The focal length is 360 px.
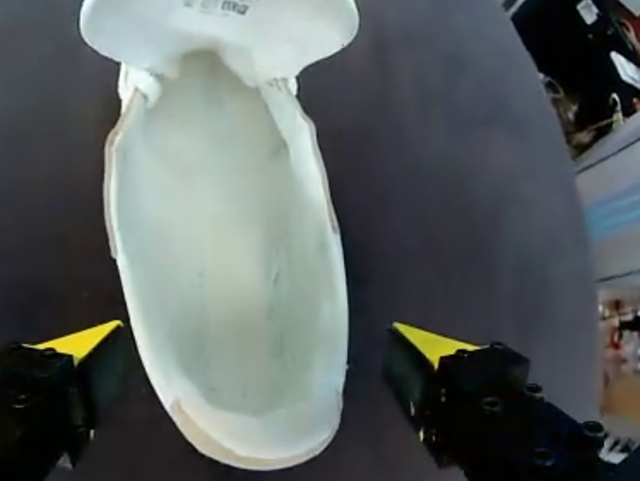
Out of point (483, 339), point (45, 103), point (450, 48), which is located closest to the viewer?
point (45, 103)

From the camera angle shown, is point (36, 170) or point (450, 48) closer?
point (36, 170)

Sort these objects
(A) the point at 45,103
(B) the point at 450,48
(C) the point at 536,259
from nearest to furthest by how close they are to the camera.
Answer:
(A) the point at 45,103, (C) the point at 536,259, (B) the point at 450,48

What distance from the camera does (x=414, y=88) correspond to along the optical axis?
0.29 meters

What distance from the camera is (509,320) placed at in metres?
0.27

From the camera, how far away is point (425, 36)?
316mm

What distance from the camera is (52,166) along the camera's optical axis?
18.9 centimetres

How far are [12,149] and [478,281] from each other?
362 millimetres

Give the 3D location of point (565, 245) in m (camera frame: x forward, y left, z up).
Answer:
(0.312, -0.255, -0.015)

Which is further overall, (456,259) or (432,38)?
(432,38)

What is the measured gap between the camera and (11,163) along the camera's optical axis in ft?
0.59

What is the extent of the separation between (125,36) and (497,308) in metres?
0.30

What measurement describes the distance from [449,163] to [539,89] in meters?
0.22

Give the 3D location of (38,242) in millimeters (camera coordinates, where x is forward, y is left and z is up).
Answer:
(178, 175, -7)

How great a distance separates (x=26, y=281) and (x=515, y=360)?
247 mm

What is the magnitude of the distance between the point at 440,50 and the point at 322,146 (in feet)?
0.61

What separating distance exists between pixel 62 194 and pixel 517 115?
1.373 ft

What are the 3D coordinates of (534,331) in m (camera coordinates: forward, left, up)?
(0.278, -0.195, -0.086)

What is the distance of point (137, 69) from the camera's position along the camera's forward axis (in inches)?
4.09

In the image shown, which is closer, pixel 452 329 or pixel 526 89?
pixel 452 329

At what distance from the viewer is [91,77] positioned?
0.685 ft

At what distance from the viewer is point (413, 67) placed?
298 mm

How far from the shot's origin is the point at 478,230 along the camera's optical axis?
0.912 ft
